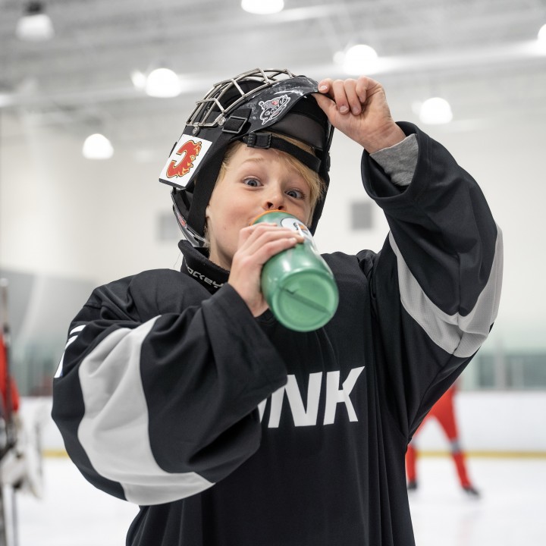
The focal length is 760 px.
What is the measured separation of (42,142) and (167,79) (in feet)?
16.7

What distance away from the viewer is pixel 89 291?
11.8 m

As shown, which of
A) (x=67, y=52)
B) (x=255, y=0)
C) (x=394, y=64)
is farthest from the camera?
(x=67, y=52)

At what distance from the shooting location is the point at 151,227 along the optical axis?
38.9ft

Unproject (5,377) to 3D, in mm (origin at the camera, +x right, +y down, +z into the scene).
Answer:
(-1060, 413, 3023)

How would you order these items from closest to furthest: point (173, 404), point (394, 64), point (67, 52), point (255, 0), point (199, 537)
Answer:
1. point (173, 404)
2. point (199, 537)
3. point (255, 0)
4. point (394, 64)
5. point (67, 52)

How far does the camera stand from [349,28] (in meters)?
9.23

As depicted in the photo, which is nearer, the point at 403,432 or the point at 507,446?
the point at 403,432

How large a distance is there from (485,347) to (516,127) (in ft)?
11.2

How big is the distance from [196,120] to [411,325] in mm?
451

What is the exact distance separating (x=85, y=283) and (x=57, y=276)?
0.47 metres

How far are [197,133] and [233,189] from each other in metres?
0.16

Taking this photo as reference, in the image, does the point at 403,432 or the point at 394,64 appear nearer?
the point at 403,432

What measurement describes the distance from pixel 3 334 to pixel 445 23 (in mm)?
7275

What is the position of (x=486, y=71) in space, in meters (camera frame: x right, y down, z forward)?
(2.89, -2.72, 10.31)

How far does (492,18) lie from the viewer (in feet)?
28.6

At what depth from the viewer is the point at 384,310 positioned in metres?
1.03

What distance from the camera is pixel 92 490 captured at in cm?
658

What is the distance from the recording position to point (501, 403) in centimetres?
884

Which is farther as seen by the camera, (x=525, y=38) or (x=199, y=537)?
(x=525, y=38)

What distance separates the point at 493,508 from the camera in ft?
18.1

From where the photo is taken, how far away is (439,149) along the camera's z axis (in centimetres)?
92

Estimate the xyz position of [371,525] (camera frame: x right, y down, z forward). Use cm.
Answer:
(13, 32, 98)
